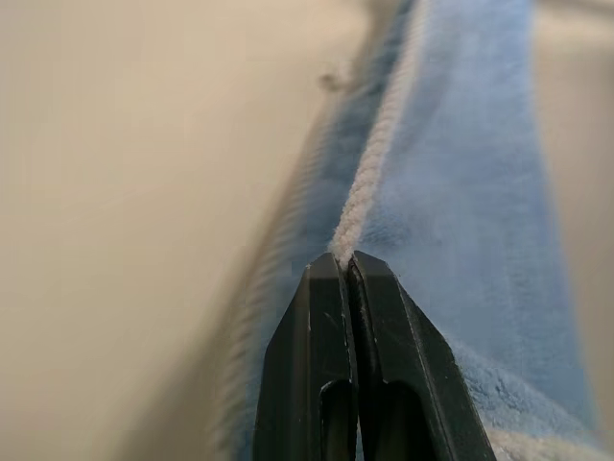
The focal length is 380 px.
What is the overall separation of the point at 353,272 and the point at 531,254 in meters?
0.122

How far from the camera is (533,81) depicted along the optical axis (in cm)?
24.2

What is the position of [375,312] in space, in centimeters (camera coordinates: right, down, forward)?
(1.2, 1.5, 6.8)

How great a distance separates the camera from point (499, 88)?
0.231 meters

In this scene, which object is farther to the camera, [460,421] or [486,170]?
[486,170]

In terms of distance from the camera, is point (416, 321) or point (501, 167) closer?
point (416, 321)

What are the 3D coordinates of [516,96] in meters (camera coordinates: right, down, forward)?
(0.128, -0.083, 0.231)

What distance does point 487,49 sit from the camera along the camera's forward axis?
9.71 inches

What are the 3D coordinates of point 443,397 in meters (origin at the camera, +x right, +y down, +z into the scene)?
(0.021, 0.026, 0.058)

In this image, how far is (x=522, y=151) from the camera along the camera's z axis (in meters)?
0.206

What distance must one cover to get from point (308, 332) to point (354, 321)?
0.45 inches

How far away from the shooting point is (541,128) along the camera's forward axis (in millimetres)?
220

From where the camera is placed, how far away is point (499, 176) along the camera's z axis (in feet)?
0.628

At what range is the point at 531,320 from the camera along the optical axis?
14.4cm

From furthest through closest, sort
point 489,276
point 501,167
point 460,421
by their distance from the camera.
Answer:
point 501,167, point 489,276, point 460,421

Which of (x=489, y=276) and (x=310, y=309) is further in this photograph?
(x=489, y=276)

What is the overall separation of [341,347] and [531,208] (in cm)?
15.9

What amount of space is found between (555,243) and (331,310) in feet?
0.480

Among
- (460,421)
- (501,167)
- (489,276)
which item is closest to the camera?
(460,421)

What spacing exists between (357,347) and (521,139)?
195mm

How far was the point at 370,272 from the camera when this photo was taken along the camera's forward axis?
78 millimetres

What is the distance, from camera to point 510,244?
0.166 m

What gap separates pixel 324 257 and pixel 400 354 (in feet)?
0.104
